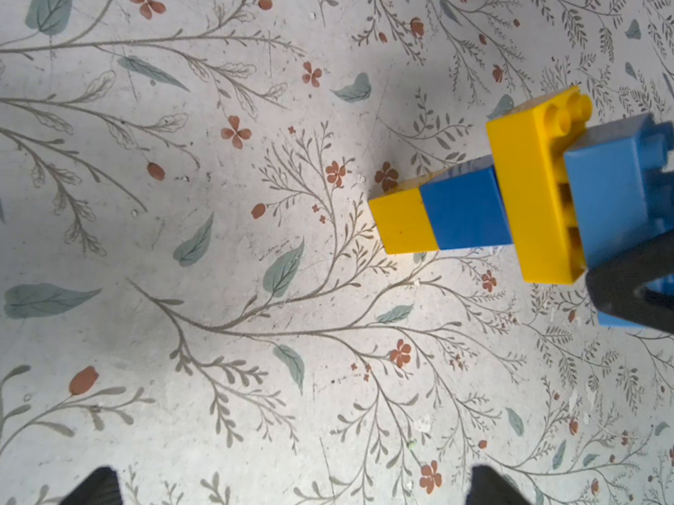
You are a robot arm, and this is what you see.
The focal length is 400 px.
If we cropped this photo down to only its left half, would the yellow brick at [537, 131] still be in it?
A) no B) yes
A
If the camera had to dodge the yellow brick at [537, 131], which way should it dodge, left or right?
A) right B) left
B
